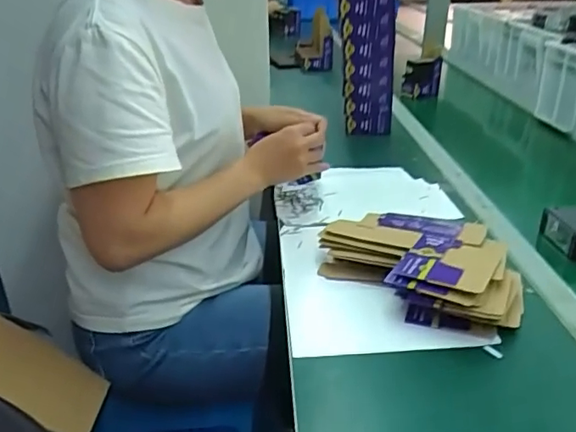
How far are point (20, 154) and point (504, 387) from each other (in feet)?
3.237

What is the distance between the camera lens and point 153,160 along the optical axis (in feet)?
1.931

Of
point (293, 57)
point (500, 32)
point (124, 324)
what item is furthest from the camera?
point (293, 57)

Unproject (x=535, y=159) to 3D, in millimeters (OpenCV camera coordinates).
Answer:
(622, -142, 1376)

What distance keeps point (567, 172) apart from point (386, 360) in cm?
90.1

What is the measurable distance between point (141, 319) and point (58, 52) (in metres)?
0.359

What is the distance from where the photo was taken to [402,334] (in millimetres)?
593

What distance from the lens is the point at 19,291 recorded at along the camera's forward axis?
1441mm

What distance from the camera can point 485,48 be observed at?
1.814 m

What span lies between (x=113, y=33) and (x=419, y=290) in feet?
1.358

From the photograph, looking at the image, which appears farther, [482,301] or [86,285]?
[86,285]

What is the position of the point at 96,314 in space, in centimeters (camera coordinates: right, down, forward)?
(-26.5, 13.7, 77.1)

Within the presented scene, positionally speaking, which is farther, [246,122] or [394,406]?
[246,122]

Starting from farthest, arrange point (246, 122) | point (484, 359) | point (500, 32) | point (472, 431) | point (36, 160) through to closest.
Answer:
point (500, 32)
point (36, 160)
point (246, 122)
point (484, 359)
point (472, 431)

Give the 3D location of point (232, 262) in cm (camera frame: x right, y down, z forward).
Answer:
(-9.1, 7.7, 91.7)

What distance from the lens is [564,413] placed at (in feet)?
1.578

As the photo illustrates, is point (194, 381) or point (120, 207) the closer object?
point (120, 207)

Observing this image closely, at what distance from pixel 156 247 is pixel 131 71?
200 mm

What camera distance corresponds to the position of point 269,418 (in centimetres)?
98.2

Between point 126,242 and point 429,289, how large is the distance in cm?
34.5

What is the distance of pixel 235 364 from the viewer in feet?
2.612

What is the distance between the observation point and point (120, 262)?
667 millimetres

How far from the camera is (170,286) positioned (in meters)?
0.767
